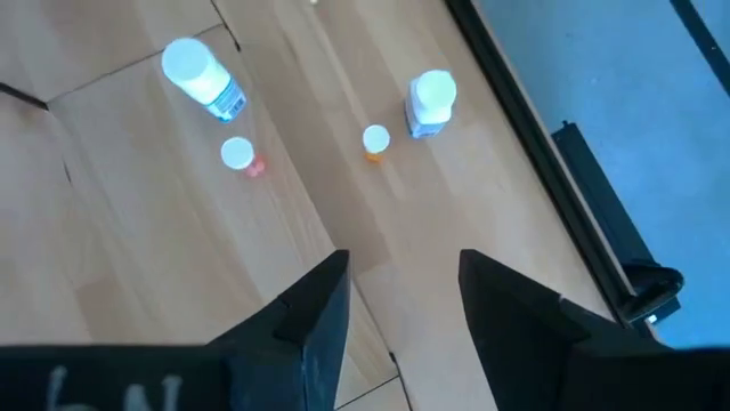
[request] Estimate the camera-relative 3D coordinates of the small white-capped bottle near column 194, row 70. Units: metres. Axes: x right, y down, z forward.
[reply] [-0.136, -0.107, 0.296]
